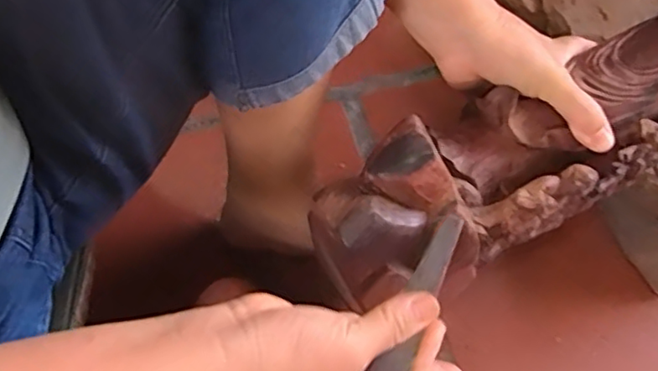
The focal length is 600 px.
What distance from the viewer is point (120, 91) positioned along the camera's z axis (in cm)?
30.0

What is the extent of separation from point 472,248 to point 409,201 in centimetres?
5.3

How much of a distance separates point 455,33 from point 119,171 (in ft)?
0.725

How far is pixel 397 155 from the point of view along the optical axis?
0.349 metres

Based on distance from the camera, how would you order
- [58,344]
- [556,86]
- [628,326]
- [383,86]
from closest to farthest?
[58,344] → [556,86] → [628,326] → [383,86]

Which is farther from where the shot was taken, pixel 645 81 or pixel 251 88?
pixel 645 81

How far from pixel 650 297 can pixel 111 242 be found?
467mm

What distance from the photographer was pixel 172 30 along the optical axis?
28.0 cm

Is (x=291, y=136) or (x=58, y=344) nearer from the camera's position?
(x=58, y=344)

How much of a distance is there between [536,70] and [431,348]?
7.05 inches

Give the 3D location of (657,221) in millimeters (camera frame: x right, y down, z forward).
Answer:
(253, 27, 464)

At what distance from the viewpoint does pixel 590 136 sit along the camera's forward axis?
378 mm

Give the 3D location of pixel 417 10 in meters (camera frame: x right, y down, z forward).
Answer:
(0.056, -0.110, 0.369)

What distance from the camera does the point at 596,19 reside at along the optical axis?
1.842 feet

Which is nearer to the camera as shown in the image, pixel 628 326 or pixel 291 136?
pixel 291 136

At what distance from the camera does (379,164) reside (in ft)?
1.151

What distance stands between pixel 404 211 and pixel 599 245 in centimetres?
27.1

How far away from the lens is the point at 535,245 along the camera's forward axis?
1.785ft

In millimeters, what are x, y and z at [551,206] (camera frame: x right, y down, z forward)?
(137, 12, 371)

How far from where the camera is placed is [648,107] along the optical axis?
39.3 cm

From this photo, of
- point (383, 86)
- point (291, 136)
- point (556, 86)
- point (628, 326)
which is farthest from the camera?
point (383, 86)

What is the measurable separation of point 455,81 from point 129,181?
0.224 metres

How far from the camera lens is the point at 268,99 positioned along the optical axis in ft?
1.101
